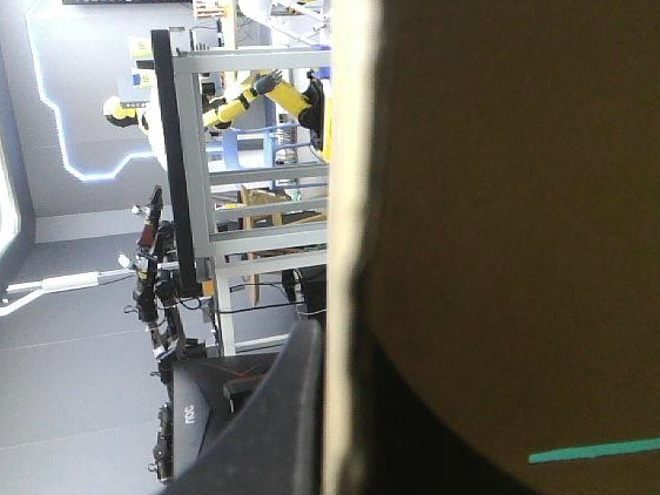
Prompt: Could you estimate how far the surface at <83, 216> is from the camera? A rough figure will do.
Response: roughly 6.0 meters

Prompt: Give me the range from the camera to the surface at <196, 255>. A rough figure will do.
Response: roughly 2.1 meters

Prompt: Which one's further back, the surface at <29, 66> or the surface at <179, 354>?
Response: the surface at <29, 66>

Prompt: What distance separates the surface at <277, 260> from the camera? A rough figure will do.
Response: roughly 2.2 meters

